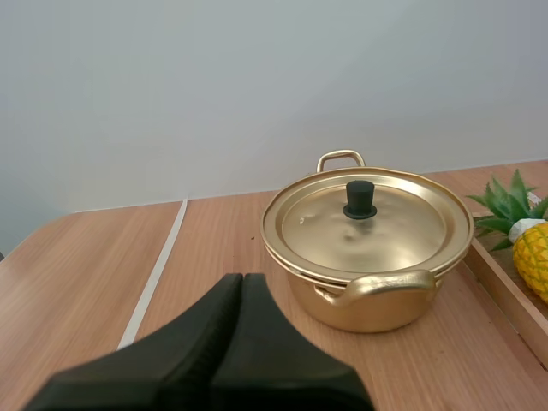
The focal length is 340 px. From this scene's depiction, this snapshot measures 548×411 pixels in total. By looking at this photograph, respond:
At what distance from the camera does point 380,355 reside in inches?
9.77

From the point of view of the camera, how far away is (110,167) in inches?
18.72

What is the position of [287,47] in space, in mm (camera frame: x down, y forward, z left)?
(-184, 398, -11)

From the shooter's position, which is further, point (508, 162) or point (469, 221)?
point (508, 162)

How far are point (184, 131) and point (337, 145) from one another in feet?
0.691

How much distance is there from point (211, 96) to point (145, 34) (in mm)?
101

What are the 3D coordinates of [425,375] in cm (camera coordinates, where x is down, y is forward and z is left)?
(12.2, 23.1, -10.3)

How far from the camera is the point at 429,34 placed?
39.4 centimetres

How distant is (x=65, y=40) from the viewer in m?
0.387

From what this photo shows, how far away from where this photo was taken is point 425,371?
0.766ft

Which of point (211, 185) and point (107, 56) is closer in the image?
point (107, 56)

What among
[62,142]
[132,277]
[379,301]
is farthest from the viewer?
[62,142]

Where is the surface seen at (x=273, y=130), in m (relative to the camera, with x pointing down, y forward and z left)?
(-0.095, 0.453, 0.006)

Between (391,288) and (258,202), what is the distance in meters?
0.305

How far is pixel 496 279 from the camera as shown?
0.272 meters

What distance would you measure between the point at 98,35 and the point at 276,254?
0.340m

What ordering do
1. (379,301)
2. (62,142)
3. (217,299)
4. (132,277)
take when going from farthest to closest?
1. (62,142)
2. (132,277)
3. (379,301)
4. (217,299)

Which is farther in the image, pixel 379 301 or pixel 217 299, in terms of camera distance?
pixel 379 301

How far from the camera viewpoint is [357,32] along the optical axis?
0.391 m

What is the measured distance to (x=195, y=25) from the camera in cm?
38.3

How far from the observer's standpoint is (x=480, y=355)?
239 millimetres

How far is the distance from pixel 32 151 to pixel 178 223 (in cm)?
23.1

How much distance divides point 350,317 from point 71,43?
427 mm
